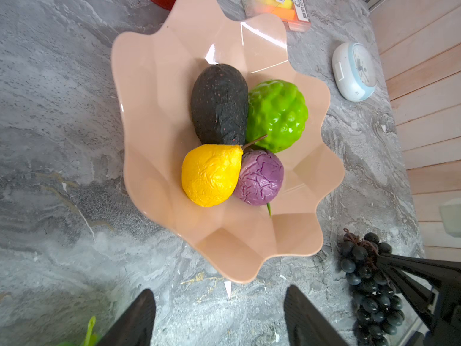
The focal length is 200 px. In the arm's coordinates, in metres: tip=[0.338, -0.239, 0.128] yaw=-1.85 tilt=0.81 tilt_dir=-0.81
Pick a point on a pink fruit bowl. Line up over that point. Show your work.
Pink fruit bowl: at (155, 92)
Going straight down, the gripper lands at: (161, 263)
Gap right in the picture ≈ -0.022 m
Gap up in the picture ≈ 0.142 m
Picture right, in the arm's axes = (cos(yaw), sin(yaw)) = (cos(-1.85), sin(-1.85)) = (-0.276, -0.961)
Picture up, in the arm's axes = (-sin(yaw), cos(yaw)) = (0.961, -0.276)
Move = gap right × picture right + gap up × picture up = -0.022 × (-0.276, -0.961) + 0.142 × (0.961, -0.276) = (0.143, -0.018) m
Goal = tip + move = (0.338, -0.239) + (0.143, -0.018) = (0.481, -0.257) m
Distance to move = √(0.143² + (-0.018)²) = 0.144 m
Already lined up (within 0.02 m)? 0.144 ≥ 0.02, so no
